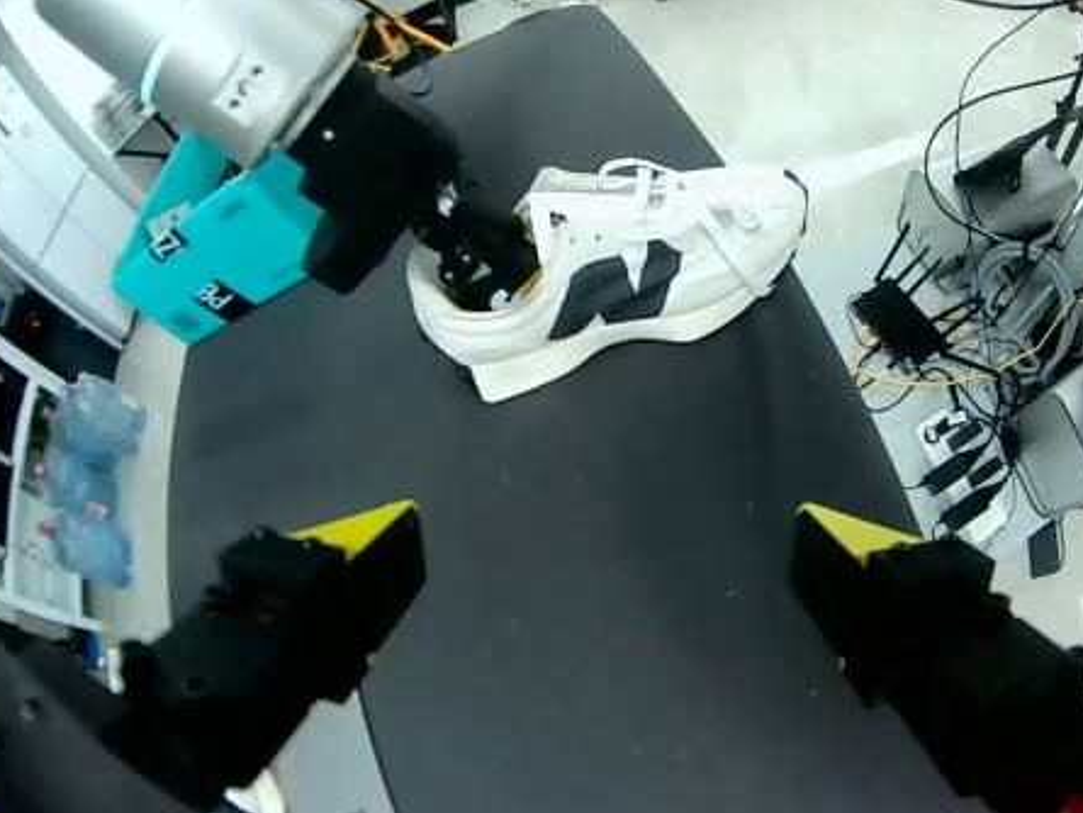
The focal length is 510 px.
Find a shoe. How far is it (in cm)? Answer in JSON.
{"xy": [655, 254], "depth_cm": 32.5}
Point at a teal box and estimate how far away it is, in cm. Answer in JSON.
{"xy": [229, 259], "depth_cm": 45.3}
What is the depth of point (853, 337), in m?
0.985
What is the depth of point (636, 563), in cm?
29.9
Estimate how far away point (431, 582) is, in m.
0.321
